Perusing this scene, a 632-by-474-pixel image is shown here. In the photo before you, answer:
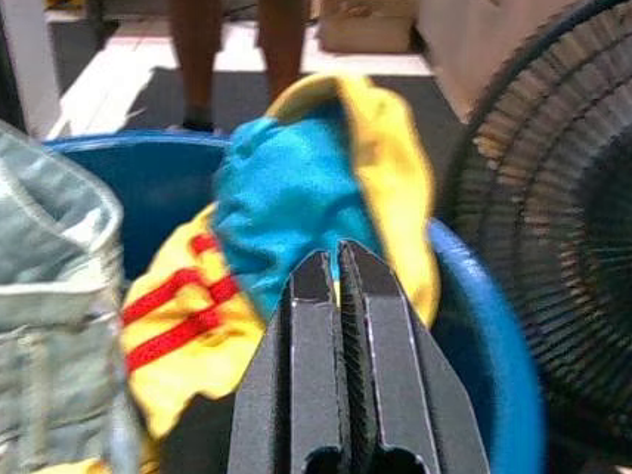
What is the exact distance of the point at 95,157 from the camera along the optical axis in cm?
33.8

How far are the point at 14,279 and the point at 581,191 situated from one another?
1.107 ft

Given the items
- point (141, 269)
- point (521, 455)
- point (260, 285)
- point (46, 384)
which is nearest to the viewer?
point (521, 455)

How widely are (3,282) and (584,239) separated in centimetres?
34.6

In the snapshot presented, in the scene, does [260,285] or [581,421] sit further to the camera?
[581,421]

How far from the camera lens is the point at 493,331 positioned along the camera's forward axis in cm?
24.9

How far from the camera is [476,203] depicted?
0.414 m

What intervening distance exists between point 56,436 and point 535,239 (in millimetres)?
314

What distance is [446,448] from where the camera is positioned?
0.234 ft

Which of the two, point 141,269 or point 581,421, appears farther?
point 581,421

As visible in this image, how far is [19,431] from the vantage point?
233mm

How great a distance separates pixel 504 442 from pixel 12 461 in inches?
7.13

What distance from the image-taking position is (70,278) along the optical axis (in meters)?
0.266

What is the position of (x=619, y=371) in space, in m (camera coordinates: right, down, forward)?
(0.200, 0.088, 0.429)

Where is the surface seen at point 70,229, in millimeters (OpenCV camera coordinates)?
(-139, -4, 329)

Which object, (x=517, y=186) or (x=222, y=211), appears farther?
(x=517, y=186)

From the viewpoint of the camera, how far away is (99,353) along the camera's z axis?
26.9 cm

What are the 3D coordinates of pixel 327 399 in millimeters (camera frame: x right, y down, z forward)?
(1, 20, 75)

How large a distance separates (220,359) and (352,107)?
5.50 inches

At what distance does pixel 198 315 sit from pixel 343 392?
0.240 metres

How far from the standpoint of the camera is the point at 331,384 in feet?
0.251

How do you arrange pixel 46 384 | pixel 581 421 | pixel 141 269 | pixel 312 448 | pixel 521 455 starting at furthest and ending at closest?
pixel 581 421 → pixel 141 269 → pixel 46 384 → pixel 521 455 → pixel 312 448

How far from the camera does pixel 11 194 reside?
246mm
